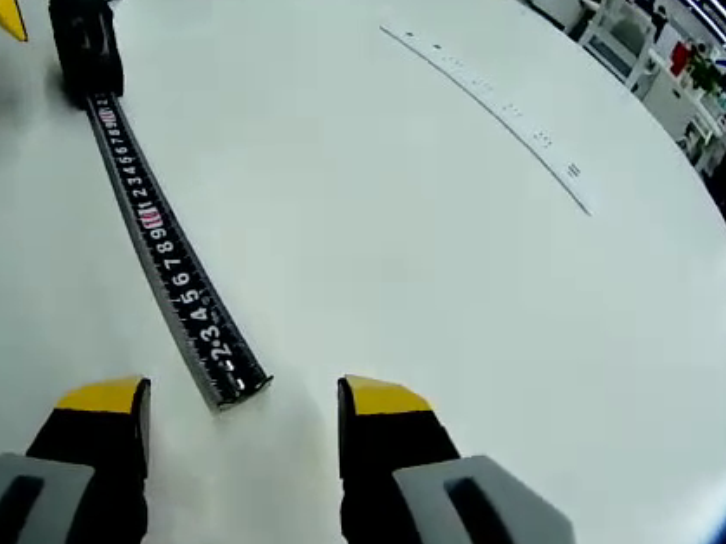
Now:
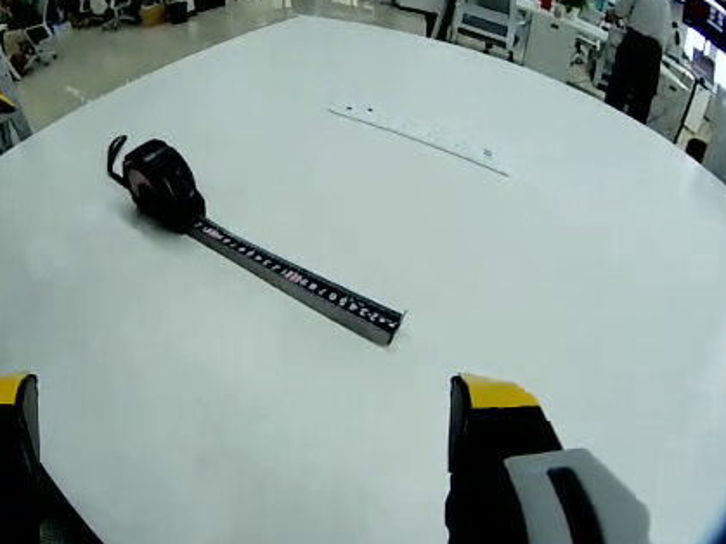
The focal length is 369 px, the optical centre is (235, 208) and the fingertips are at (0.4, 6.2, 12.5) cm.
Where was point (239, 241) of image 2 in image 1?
[129, 139]
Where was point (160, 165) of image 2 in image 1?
[79, 10]
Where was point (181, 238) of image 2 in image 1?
[77, 112]
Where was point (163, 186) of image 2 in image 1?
[80, 36]
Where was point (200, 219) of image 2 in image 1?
[109, 97]
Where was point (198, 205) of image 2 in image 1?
[111, 73]
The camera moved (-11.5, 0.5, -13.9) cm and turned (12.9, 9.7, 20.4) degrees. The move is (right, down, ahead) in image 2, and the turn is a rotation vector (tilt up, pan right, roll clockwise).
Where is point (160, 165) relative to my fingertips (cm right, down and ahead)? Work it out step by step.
Same point in image 1: (79, 10)
Lens distortion: too large to triangulate
Depth by eye ≈ 35.8 cm
Right of the camera ≈ -7.4 cm
Down from the camera ≈ -4.3 cm
From the fingertips = (right, down, depth) − fingertips = (-7.4, -4.3, 35.8) − (0.4, 6.2, 12.5) = (-7.8, -10.5, 23.3) cm
Between the fingers? no
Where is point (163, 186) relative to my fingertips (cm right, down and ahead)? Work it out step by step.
Same point in image 1: (80, 36)
Lens distortion: too large to triangulate
Depth by eye ≈ 36.1 cm
Right of the camera = (x − centre x) × depth ÷ focal length = (163 − 235) × 36.1 ÷ 369 = -7.0 cm
Down from the camera = (y − centre y) × depth ÷ focal length = (186 − 208) × 36.1 ÷ 369 = -2.2 cm
From the fingertips = (right, down, depth) − fingertips = (-7.0, -2.2, 36.1) − (0.4, 6.2, 12.5) = (-7.4, -8.4, 23.6) cm
Between the fingers? no
